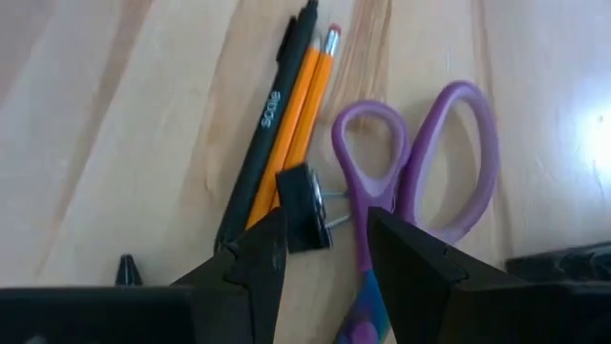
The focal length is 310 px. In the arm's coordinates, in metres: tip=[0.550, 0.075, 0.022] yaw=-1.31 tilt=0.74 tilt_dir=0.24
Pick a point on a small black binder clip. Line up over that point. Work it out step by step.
Small black binder clip: at (305, 207)
Going straight down, the gripper lands at: (331, 232)
Error right in the image ≈ -0.010 m
Error up in the image ≈ 0.008 m
Image right, in the arm's axes = (cos(yaw), sin(yaw)) = (cos(-1.31), sin(-1.31)) = (0.258, -0.966)
Image up, in the arm's axes = (-sin(yaw), cos(yaw)) = (0.966, 0.258)
Move = error right × image right + error up × image up = -0.010 × (0.258, -0.966) + 0.008 × (0.966, 0.258) = (0.005, 0.012) m
Goal = tip + move = (0.550, 0.075) + (0.005, 0.012) = (0.555, 0.087) m
Length of the move = √(0.005² + 0.012²) = 0.013 m
Lined up before the move (within 0.02 m)? 0.013 < 0.02, so yes
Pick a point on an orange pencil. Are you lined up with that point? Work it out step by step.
Orange pencil: at (290, 134)
Going straight down, the gripper lands at: (331, 232)
Error right in the image ≈ -0.017 m
Error up in the image ≈ 0.043 m
Image right, in the arm's axes = (cos(yaw), sin(yaw)) = (cos(-1.31), sin(-1.31)) = (0.258, -0.966)
Image up, in the arm's axes = (-sin(yaw), cos(yaw)) = (0.966, 0.258)
Move = error right × image right + error up × image up = -0.017 × (0.258, -0.966) + 0.043 × (0.966, 0.258) = (0.037, 0.028) m
Goal = tip + move = (0.550, 0.075) + (0.037, 0.028) = (0.587, 0.103) m
Length of the move = √(0.037² + 0.028²) = 0.046 m
Lined up (within 0.02 m)? 0.046 ≥ 0.02, so no
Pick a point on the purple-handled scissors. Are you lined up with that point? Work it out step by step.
Purple-handled scissors: at (419, 163)
Going straight down, the gripper lands at: (331, 232)
Error right in the image ≈ 0.037 m
Error up in the image ≈ 0.027 m
Image right, in the arm's axes = (cos(yaw), sin(yaw)) = (cos(-1.31), sin(-1.31)) = (0.258, -0.966)
Image up, in the arm's axes = (-sin(yaw), cos(yaw)) = (0.966, 0.258)
Move = error right × image right + error up × image up = 0.037 × (0.258, -0.966) + 0.027 × (0.966, 0.258) = (0.036, -0.029) m
Goal = tip + move = (0.550, 0.075) + (0.036, -0.029) = (0.586, 0.046) m
Length of the move = √(0.036² + (-0.029)²) = 0.046 m
Lined up (within 0.02 m)? 0.046 ≥ 0.02, so no
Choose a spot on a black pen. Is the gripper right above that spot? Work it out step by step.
Black pen: at (267, 124)
Going straight down, the gripper lands at: (331, 232)
Error right in the image ≈ -0.027 m
Error up in the image ≈ 0.046 m
Image right, in the arm's axes = (cos(yaw), sin(yaw)) = (cos(-1.31), sin(-1.31)) = (0.258, -0.966)
Image up, in the arm's axes = (-sin(yaw), cos(yaw)) = (0.966, 0.258)
Move = error right × image right + error up × image up = -0.027 × (0.258, -0.966) + 0.046 × (0.966, 0.258) = (0.037, 0.038) m
Goal = tip + move = (0.550, 0.075) + (0.037, 0.038) = (0.587, 0.113) m
Length of the move = √(0.037² + 0.038²) = 0.053 m
Lined up (within 0.02 m)? 0.053 ≥ 0.02, so no
